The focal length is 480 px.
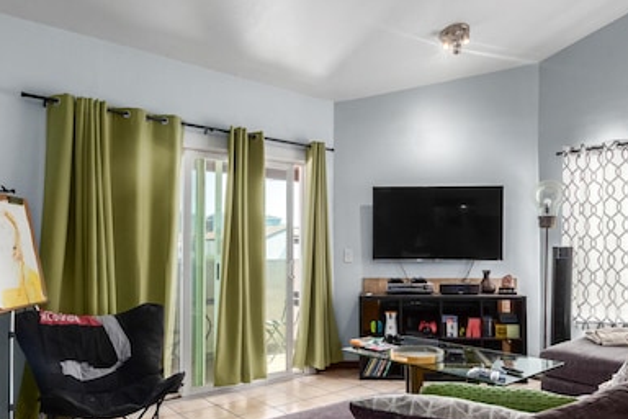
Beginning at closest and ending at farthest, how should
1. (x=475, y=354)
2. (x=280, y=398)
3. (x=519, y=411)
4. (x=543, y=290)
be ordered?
(x=519, y=411)
(x=475, y=354)
(x=280, y=398)
(x=543, y=290)

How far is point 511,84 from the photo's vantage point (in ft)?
15.7

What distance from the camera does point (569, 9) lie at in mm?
3745

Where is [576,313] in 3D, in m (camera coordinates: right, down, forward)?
(2.31, 0.92, 4.20)

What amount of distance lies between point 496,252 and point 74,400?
146 inches

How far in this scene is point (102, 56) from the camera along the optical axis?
11.5 ft

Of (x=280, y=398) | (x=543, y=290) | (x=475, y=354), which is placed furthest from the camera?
(x=543, y=290)

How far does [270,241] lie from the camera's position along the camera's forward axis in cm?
442

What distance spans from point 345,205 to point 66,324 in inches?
110

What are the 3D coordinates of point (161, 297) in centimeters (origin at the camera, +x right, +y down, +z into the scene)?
(-113, 66, 353)

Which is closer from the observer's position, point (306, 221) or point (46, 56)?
point (46, 56)

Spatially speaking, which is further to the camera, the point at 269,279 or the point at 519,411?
the point at 269,279

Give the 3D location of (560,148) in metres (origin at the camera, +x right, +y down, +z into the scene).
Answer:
(2.26, -0.55, 4.48)

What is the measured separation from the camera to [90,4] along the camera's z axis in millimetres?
3047

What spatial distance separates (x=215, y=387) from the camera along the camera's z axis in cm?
388

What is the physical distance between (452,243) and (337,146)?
147cm

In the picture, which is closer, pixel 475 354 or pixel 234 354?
pixel 475 354

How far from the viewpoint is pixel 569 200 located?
4.29 metres

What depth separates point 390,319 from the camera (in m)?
4.50

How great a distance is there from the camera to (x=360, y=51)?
12.8ft

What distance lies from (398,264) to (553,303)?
142 centimetres

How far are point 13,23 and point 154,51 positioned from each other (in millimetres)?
910

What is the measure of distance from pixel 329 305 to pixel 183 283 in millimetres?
1464
